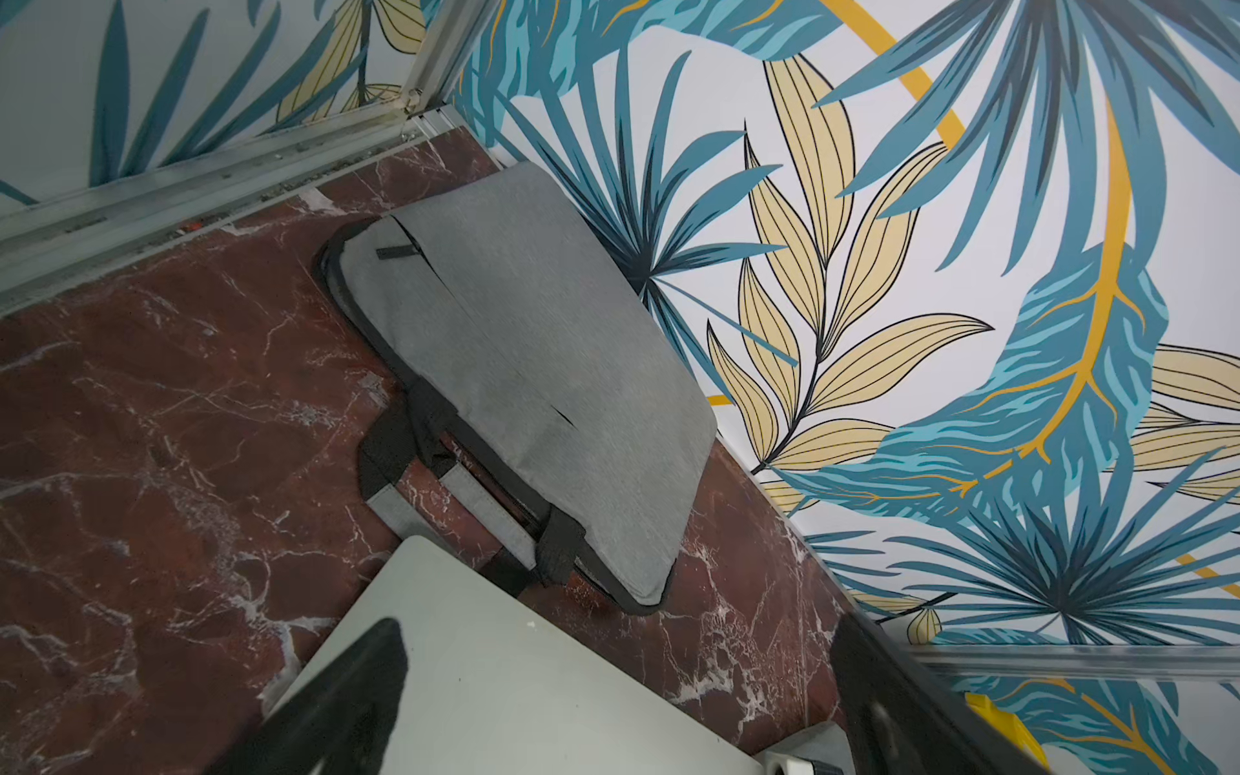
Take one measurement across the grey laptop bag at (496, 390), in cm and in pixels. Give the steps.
Physical span ≈ 38.8 cm
Opposite edges: (379, 218), (647, 612)
Span in pixels = √((647 − 379)² + (612 − 218)²) = 477 px
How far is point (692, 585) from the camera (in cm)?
50.4
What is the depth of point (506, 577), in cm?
34.9
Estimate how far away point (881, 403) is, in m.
0.572
